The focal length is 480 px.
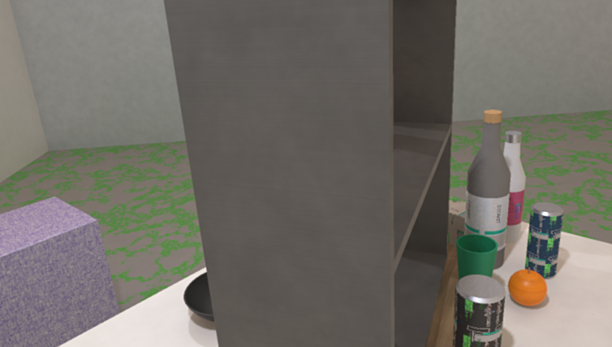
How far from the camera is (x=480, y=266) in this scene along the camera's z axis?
789mm

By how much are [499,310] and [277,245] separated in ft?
1.189

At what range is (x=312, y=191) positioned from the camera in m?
0.434

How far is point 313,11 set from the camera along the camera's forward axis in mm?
375

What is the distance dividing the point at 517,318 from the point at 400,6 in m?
0.557

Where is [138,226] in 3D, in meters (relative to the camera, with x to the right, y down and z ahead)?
(-0.966, 0.304, 2.803)

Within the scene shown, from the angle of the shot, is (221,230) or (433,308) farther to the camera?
(433,308)

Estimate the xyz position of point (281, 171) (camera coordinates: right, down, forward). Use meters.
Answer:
(-0.022, -0.001, 0.439)

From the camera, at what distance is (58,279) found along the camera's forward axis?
1590mm

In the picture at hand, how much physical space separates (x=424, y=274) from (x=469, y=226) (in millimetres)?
126

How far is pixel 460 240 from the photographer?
83.1 cm

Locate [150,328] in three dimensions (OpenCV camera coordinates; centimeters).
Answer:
(-26.5, 26.4, 83.2)

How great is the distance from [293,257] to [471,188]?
530 mm

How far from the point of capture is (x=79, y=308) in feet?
5.463

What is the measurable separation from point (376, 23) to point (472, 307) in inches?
17.64

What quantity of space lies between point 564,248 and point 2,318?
156.1 centimetres

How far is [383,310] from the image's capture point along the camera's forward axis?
1.478ft

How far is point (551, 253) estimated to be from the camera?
2.826 feet

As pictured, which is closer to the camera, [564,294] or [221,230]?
[221,230]

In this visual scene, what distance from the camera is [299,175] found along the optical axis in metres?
0.433
